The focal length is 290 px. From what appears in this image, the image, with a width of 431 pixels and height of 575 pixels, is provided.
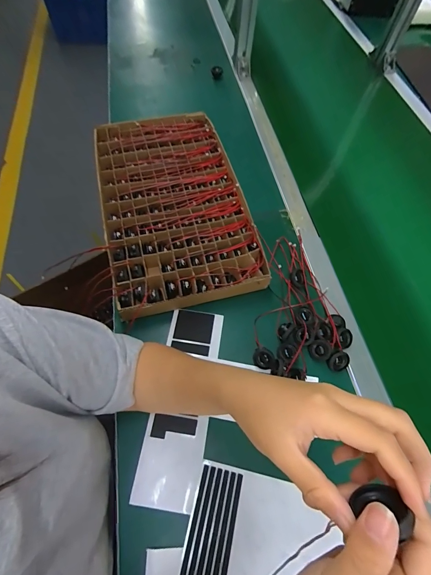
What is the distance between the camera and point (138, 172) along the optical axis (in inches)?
22.88

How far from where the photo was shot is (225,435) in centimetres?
40.4

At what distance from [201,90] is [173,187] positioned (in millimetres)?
488

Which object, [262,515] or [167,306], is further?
[167,306]

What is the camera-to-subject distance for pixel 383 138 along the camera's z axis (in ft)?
3.539

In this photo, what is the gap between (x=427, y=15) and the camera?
3.344ft

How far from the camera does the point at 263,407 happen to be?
202mm

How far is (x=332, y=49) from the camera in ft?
4.432

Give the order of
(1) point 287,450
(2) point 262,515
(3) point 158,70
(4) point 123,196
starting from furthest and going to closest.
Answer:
(3) point 158,70 > (4) point 123,196 > (2) point 262,515 > (1) point 287,450

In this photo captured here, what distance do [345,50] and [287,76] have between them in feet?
0.851

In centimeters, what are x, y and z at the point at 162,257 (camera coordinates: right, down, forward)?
(-8.9, -5.1, 49.3)

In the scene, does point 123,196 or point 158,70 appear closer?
point 123,196

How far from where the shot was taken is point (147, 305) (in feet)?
1.457

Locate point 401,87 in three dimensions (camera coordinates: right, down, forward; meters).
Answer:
(0.575, -0.619, 0.913)

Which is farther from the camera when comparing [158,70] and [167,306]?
[158,70]

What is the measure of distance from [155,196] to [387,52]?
88.4 centimetres

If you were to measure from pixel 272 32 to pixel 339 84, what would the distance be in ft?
1.320

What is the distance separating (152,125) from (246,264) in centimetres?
40.2

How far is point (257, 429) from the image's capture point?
0.203m

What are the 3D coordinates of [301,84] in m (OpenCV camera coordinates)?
(0.427, -1.004, 1.457)

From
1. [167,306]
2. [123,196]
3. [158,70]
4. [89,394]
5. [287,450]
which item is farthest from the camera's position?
[158,70]

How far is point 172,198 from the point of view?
0.551 metres

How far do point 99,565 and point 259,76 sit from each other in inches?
71.41
